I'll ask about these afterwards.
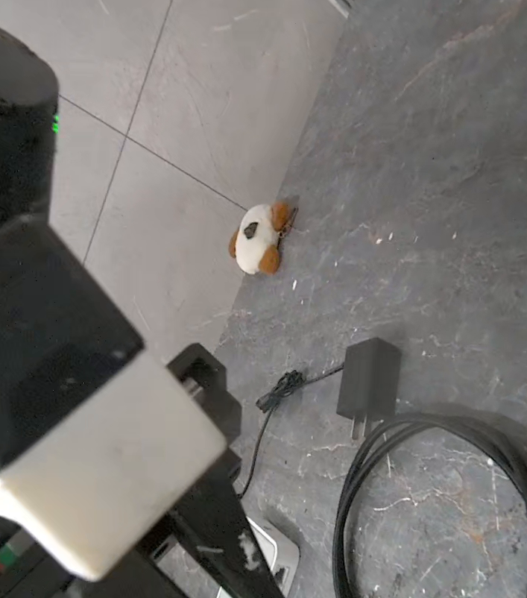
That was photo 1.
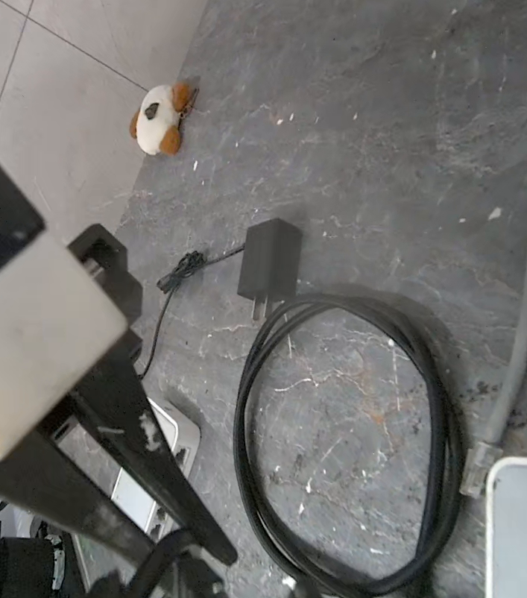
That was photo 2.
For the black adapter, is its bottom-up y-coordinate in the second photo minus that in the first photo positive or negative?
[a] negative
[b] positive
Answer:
b
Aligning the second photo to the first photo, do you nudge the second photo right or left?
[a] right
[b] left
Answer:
a
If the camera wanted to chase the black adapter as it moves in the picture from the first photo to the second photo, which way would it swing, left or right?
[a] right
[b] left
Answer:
b
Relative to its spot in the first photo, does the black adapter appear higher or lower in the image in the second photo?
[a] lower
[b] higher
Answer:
b
